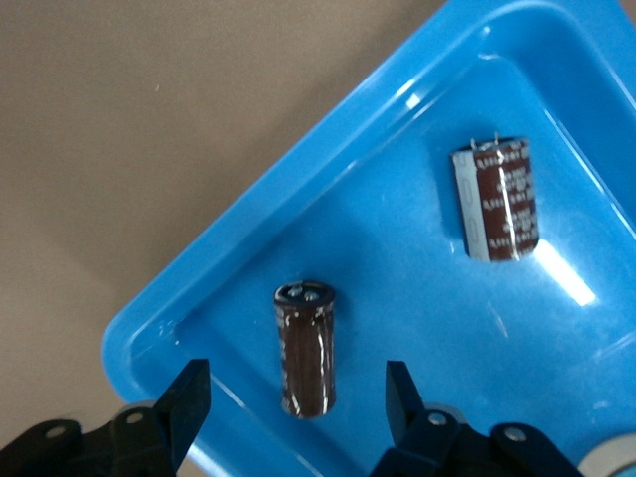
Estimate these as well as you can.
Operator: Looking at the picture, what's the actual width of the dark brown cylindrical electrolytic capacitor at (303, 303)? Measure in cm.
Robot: 2.4 centimeters
